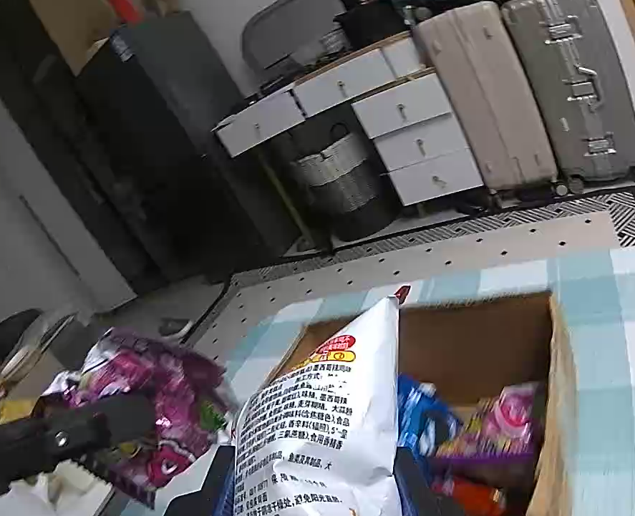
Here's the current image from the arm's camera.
What distance is there between the surface at column 422, row 378 and the surface at column 520, row 206 (m)? Return JSON.

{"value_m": 1.42}

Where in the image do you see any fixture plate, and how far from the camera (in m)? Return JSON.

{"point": null, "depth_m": null}

Let me know the depth of the surface at column 33, row 238. Give it in m. Return JSON.

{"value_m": 3.03}

